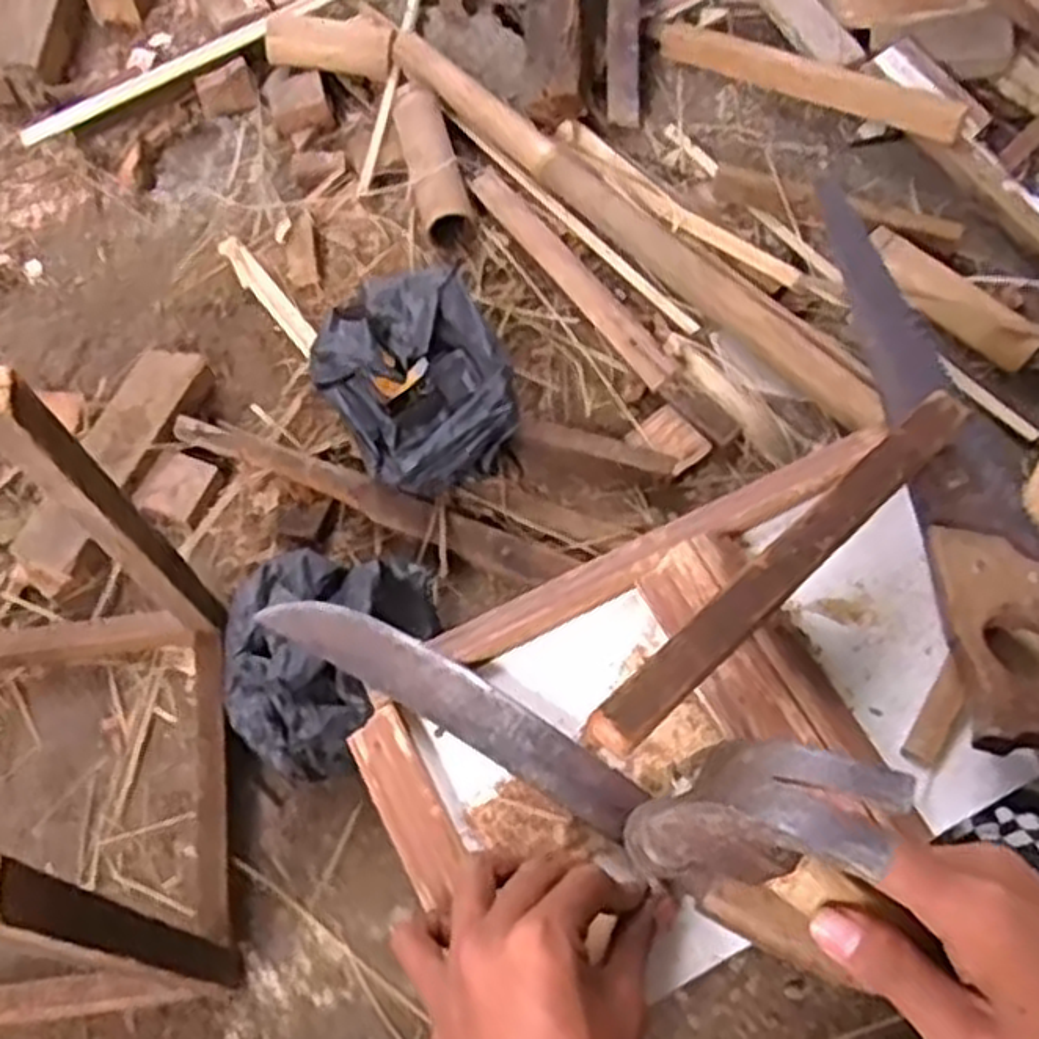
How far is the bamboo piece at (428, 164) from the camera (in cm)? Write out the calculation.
Edges: (403, 86), (454, 245)
Real size ≈ 17.1 cm
Apparent size = √((454 - 403)² + (245 - 86)²) = 167 px
Focal length ≈ 1020 px
Distance = focal length × real size / apparent size = 1020 × 17.1 / 167 = 104.4 cm
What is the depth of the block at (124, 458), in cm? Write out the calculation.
Edges: (199, 354), (26, 581)
Real size ≈ 25.8 cm
Apparent size = √((199 - 26)² + (581 - 354)²) = 285 px
Distance = focal length × real size / apparent size = 1020 × 25.8 / 285 = 92.3 cm
